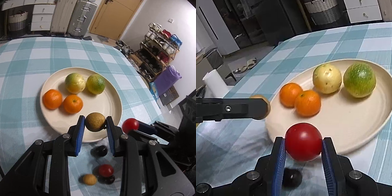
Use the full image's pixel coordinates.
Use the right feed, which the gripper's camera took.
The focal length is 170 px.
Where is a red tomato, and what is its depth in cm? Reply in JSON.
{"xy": [303, 141], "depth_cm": 11.5}
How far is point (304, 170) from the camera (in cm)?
19.3
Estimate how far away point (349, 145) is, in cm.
19.0
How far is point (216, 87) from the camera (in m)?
0.640
